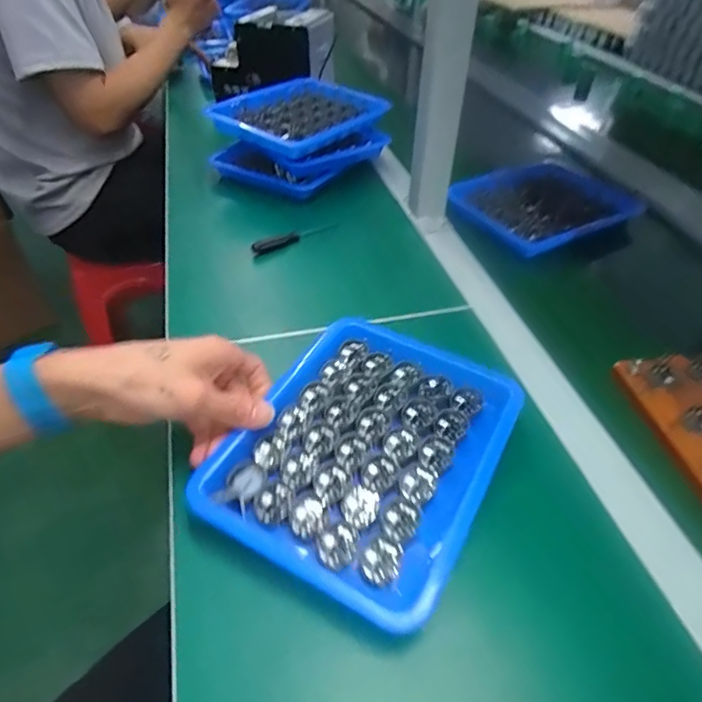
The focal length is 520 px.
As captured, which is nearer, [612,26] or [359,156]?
[359,156]

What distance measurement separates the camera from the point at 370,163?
2.388 feet

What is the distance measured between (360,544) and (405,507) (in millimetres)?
40

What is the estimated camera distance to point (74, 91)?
93.5 cm

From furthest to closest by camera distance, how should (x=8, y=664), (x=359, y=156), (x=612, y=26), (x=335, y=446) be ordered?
(x=612, y=26)
(x=8, y=664)
(x=359, y=156)
(x=335, y=446)

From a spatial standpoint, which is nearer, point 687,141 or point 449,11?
point 449,11

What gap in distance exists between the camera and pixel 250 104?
0.72 meters

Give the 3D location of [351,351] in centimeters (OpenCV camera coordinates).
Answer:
(0.0, 0.0, 45.2)

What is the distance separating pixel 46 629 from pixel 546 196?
1.29 meters

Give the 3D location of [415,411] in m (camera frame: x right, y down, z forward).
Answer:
(0.050, 0.047, 0.403)

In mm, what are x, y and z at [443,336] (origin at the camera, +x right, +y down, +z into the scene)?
(93, -15, 521)

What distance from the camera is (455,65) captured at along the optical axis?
0.54 meters

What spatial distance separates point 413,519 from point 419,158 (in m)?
0.44

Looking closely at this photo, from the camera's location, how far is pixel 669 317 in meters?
1.19

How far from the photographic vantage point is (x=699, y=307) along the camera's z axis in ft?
3.80

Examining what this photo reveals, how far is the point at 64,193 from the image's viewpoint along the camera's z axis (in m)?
1.06

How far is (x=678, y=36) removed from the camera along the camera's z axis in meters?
1.18

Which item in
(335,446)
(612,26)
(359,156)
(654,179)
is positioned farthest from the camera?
(612,26)

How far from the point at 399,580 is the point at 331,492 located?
0.07 metres

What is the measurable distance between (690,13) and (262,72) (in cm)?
99.7

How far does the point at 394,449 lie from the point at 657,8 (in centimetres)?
138.4

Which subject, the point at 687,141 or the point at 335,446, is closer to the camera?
the point at 335,446

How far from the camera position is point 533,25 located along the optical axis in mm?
1590
